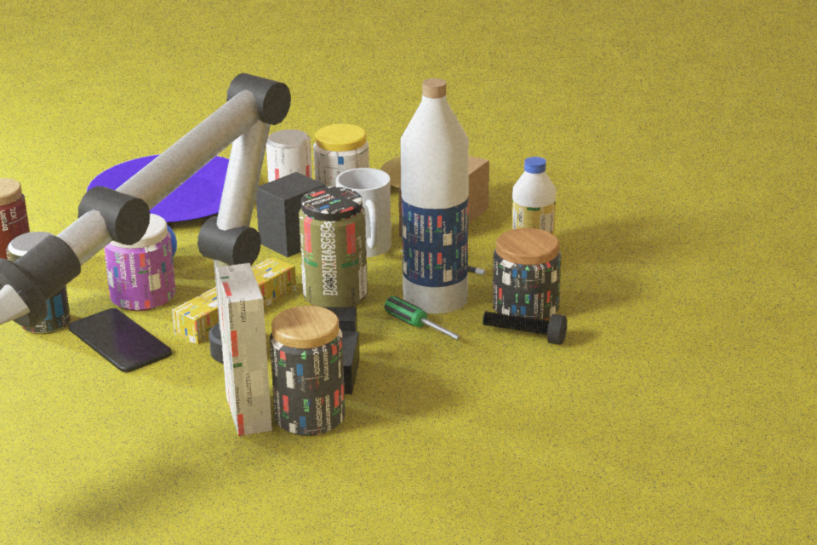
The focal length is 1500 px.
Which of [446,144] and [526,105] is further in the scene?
[526,105]

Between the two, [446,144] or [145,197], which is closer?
[145,197]

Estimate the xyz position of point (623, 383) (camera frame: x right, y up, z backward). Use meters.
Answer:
(0.264, -0.137, -1.847)

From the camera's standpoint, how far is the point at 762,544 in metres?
1.566

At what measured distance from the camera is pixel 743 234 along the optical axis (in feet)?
7.238

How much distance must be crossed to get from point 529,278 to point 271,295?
355 millimetres

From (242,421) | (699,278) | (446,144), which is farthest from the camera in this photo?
(699,278)

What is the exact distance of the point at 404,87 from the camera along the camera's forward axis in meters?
2.761

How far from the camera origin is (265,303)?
202.9cm

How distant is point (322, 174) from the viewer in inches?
90.07

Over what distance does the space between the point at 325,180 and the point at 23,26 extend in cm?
111.4

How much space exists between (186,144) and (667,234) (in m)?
0.812

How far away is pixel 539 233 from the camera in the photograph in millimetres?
1989

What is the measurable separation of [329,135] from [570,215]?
385mm

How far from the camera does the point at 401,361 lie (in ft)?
6.237

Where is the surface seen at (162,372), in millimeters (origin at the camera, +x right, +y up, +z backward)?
(-308, -126, -1885)

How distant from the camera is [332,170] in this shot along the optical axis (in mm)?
2275
